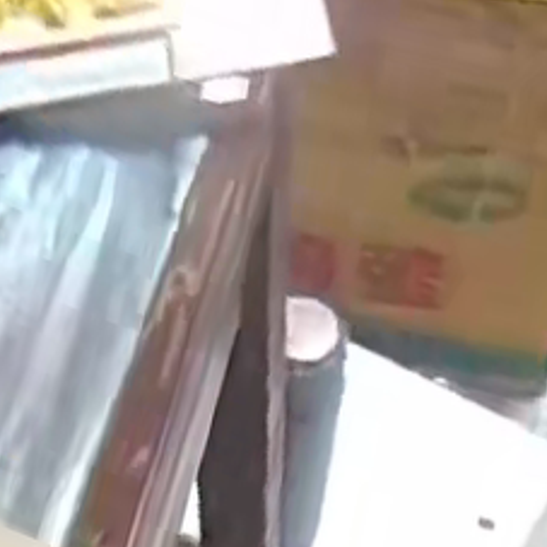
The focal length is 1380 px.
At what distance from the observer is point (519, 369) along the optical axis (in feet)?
4.251

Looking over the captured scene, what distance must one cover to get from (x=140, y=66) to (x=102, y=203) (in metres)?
0.064

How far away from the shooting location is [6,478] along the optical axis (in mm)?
440

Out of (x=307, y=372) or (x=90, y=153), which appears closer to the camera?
(x=90, y=153)

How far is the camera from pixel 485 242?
3.936ft

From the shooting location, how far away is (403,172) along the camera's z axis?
115.2 cm

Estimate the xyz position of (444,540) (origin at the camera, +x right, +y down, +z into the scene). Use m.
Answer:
(0.131, 0.204, 1.049)

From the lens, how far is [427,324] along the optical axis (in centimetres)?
126.8

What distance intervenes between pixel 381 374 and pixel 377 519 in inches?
5.30

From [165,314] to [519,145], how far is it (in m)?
0.696

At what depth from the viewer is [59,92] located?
53.8 cm

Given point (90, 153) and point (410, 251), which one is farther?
point (410, 251)

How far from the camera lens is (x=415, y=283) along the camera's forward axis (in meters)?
1.236

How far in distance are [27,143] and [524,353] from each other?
32.67 inches

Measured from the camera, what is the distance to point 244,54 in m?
0.537

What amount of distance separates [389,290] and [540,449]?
0.210m

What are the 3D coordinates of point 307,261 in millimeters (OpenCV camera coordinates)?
(29, -10, 1224)

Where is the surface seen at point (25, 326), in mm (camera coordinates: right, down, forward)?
(-86, 18, 476)

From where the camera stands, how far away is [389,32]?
1.044m

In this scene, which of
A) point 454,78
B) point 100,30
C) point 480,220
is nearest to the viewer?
point 100,30

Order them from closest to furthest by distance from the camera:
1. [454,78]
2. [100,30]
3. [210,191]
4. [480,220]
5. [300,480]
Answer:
[210,191]
[100,30]
[300,480]
[454,78]
[480,220]

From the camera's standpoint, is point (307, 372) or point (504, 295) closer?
point (307, 372)

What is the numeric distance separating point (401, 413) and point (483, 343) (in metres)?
0.203
